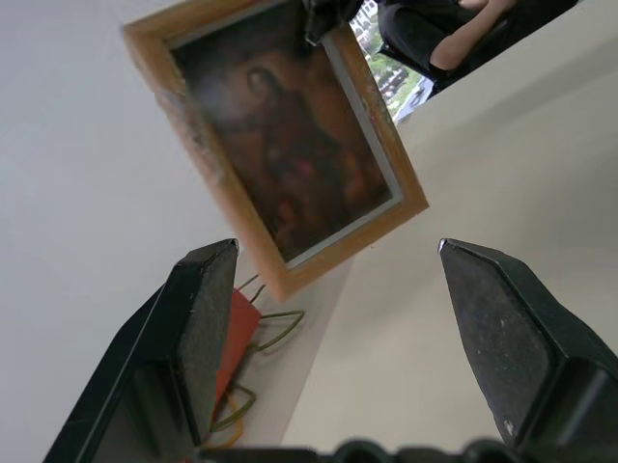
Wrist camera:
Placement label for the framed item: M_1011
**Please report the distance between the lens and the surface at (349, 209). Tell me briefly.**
23.2 centimeters or so.

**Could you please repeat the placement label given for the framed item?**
The placement label for the framed item is M_1011.

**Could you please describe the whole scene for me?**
Two dark gripper fingers reach in from the lower part of the view, with a framed picture tilted above them against pale surfaces. A reddish-orange object with green cord-like loops is partly visible behind the left finger. At the top, part of a person in dark clothing can be seen beside a bright patch with greenery.

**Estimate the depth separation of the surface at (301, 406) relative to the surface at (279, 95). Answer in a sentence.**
It's 7.0 centimeters deeper.

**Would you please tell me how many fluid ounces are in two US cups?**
Two US cups contain 16 US fluid ounces.

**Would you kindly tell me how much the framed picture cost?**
Sorry, the photo can't show its price.

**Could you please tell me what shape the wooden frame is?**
The wooden frame is rectangular.

